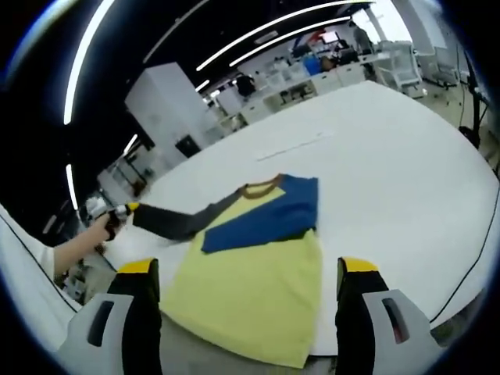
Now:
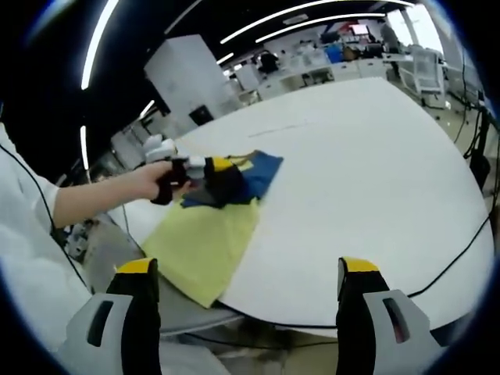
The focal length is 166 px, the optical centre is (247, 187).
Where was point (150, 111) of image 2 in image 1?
[134, 146]
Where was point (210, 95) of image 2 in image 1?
[194, 124]
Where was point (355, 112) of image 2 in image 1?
[366, 120]
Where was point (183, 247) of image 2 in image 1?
[227, 303]
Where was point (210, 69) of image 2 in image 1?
[190, 96]
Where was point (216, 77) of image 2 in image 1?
[198, 105]
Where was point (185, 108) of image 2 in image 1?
[170, 140]
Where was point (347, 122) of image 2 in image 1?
[364, 131]
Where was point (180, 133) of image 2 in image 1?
[169, 166]
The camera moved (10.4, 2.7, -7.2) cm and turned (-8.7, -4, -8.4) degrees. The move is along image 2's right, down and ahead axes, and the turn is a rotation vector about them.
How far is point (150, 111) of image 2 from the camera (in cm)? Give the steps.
Same point in image 1: (134, 146)
Lens distortion: too large to triangulate
Depth by eye ~ 543.6 cm
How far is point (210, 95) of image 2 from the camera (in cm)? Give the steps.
Same point in image 1: (194, 124)
Lens distortion: too large to triangulate
Depth by eye ~ 276.7 cm
